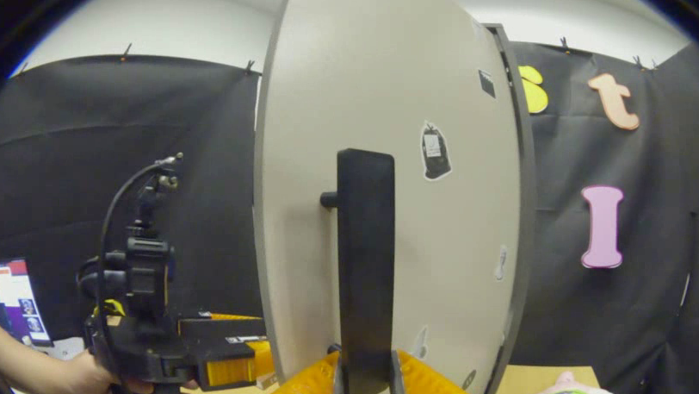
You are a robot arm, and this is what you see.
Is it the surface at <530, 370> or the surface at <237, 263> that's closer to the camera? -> surface at <530, 370>
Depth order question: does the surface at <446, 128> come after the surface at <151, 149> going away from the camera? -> Nope
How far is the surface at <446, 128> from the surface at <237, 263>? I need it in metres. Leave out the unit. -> 0.879
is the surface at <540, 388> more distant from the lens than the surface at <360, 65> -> Yep
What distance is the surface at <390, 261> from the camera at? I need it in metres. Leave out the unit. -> 0.121
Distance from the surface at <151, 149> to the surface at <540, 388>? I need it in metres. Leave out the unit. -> 1.415
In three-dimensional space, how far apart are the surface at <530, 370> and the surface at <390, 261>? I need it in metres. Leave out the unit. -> 0.688
